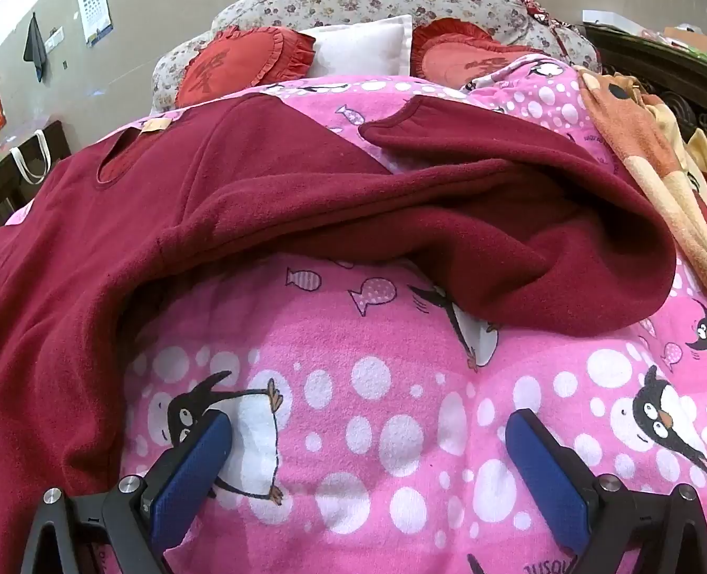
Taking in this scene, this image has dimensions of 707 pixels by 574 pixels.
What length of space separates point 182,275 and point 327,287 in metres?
0.071

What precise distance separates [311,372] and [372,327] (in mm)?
27

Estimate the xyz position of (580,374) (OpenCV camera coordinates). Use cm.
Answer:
(7.9, 2.9, 9.0)

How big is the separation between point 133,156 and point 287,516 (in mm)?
296

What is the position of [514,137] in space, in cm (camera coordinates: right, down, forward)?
(8.9, -8.7, 15.4)

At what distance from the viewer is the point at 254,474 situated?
3.44 inches

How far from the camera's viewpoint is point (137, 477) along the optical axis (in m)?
0.061

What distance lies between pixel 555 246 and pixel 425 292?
0.059m

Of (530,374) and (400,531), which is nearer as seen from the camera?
(400,531)

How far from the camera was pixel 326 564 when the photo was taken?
7.3 cm

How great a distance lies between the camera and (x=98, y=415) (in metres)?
0.084

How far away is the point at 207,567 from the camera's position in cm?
6.4

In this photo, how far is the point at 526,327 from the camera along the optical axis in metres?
0.118

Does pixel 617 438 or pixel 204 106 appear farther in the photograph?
pixel 204 106

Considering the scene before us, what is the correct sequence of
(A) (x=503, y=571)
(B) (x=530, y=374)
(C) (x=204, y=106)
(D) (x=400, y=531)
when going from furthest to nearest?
(C) (x=204, y=106), (B) (x=530, y=374), (D) (x=400, y=531), (A) (x=503, y=571)

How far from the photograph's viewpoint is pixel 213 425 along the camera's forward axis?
0.089 m

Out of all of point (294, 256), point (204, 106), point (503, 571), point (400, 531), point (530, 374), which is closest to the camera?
point (503, 571)

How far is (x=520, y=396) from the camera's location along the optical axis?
0.101 metres

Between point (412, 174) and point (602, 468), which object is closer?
point (602, 468)

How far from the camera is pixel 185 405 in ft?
0.346

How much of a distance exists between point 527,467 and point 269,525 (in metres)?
0.081

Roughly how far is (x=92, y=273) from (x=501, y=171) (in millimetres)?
233

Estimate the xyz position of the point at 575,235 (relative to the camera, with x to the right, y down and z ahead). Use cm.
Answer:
(9.3, -2.4, 11.3)
